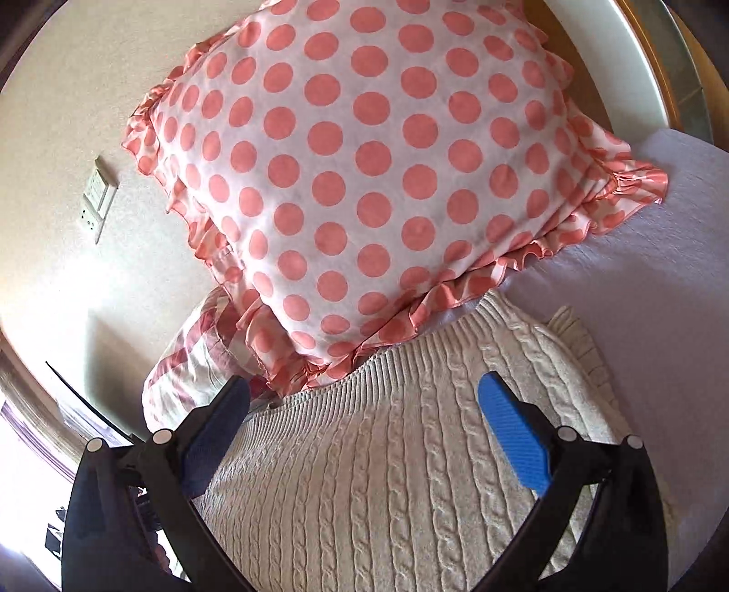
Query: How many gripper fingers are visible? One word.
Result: Two
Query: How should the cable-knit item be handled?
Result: Pinch a fold of the fabric gently and lift slowly so the knit doesn't snag.
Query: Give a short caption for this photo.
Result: Gripper reaching over a bed with pillows
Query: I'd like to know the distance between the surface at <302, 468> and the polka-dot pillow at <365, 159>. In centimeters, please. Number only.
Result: 27.8
